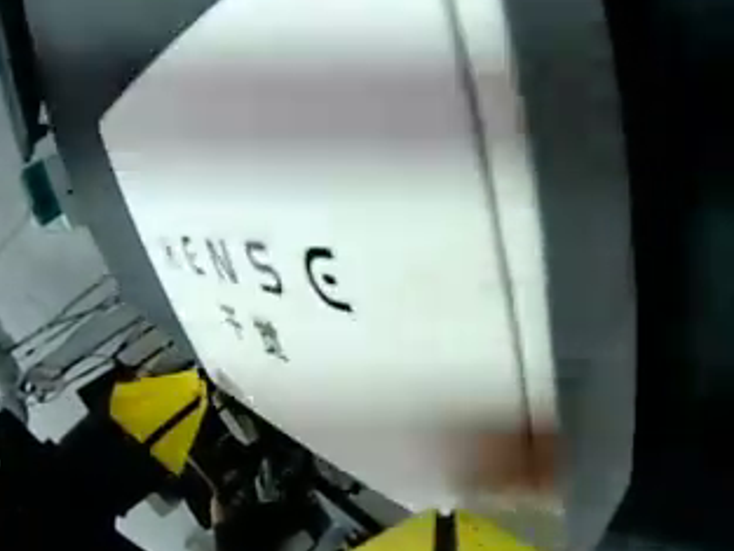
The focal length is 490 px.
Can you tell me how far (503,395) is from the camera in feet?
0.270

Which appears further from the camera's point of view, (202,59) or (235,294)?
(235,294)

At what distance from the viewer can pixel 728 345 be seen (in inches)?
3.18

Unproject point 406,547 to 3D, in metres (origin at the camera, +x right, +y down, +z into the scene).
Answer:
(0.007, 0.054, 0.087)

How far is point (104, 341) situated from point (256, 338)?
178.6cm

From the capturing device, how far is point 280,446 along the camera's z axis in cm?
273.8

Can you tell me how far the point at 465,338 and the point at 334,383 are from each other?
0.057 meters

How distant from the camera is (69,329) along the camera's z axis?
1.845 m

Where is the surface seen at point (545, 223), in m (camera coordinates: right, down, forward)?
(0.023, -0.007, 0.062)

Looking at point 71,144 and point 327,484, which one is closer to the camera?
point 71,144

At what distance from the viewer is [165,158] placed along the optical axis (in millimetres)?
144

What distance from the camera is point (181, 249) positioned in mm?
171

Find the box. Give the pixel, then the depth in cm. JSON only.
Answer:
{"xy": [359, 240], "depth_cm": 8.8}

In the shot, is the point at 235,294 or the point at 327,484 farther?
the point at 327,484

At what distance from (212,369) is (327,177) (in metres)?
0.175

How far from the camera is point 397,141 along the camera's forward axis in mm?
69

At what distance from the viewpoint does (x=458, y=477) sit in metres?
0.107

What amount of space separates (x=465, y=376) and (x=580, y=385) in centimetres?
2.1
